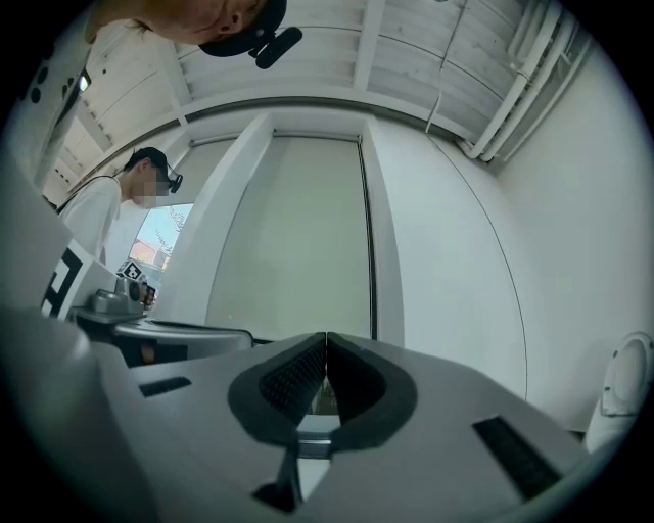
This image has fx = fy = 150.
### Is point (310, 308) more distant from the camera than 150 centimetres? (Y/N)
N

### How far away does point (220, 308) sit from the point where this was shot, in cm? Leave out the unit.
56.7

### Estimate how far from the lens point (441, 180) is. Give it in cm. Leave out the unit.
72.8

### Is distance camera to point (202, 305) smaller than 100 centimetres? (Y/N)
Y

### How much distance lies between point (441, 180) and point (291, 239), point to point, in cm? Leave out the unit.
91.7

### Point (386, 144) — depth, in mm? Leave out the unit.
796

